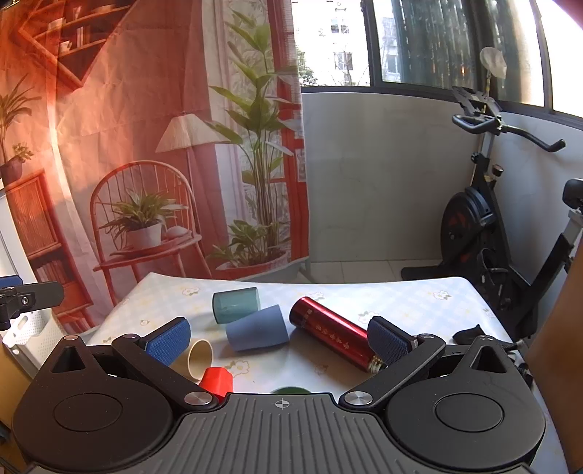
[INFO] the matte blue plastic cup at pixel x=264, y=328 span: 4.2 in
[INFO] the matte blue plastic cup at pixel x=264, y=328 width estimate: 2.5 in
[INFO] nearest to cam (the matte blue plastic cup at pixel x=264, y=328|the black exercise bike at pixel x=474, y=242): the matte blue plastic cup
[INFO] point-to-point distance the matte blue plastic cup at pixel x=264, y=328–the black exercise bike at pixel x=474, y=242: 42.6 in
